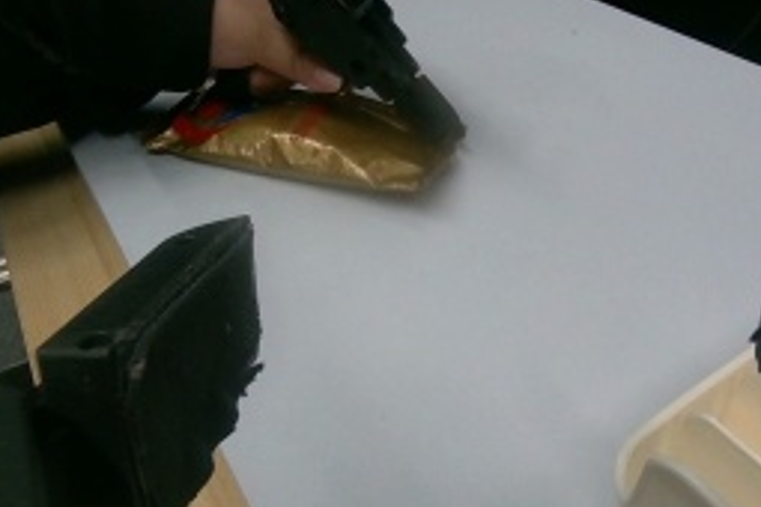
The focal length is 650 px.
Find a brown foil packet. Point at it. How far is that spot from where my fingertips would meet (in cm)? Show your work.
Where the fingertips would meet: pixel (494, 263), depth ≈ 11.2 cm
Brown foil packet: pixel (320, 138), depth ≈ 38.2 cm
Ahead = object depth - fingertip depth = 38.2 - 11.2 = 27.0 cm
Right of the fingertips ≈ -8.1 cm
Down from the fingertips ≈ -5.8 cm
Distance = √(ahead² + right² + down²) = √(27.0² + (-8.1)² + (-5.8)²) = 28.8 cm
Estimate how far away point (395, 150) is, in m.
0.378
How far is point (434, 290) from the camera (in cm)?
31.9
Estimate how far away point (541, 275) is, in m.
0.329
